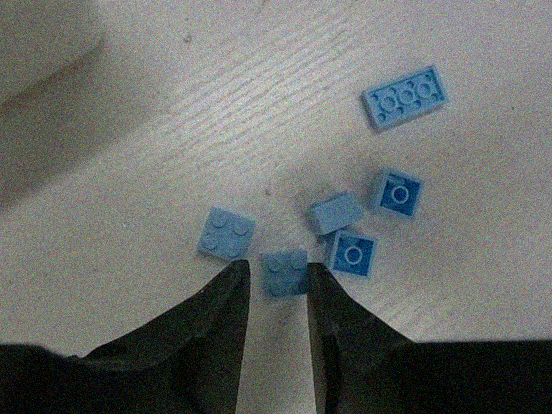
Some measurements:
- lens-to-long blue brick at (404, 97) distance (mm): 169
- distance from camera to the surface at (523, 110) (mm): 177
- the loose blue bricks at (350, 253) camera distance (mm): 158
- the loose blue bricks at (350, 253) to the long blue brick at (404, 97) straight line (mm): 65
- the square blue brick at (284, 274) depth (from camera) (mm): 156
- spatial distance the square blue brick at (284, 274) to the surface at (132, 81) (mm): 88
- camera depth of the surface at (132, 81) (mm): 160
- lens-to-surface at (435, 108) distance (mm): 172
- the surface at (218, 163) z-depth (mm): 161
